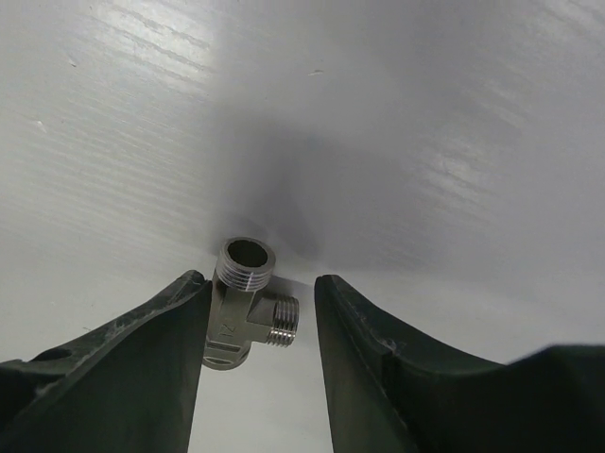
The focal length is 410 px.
Is it the case that the spot at pixel (5,172) lies farther from the camera than the spot at pixel (197,380)? Reply YES or NO.
YES
The spot at pixel (312,400) is how far from the camera (centimeters)?
Approximately 22.5 cm
How far away does the spot at pixel (346,389) sit from the point where this was shot (centimeters)?
Approximately 9.4 cm
I'm trying to figure out if the spot at pixel (391,111) or the spot at pixel (136,396) is closer to the camera. Which?
The spot at pixel (136,396)
How far from the camera would you say the spot at pixel (526,84) is (centimeters)?
Approximately 11.9 cm
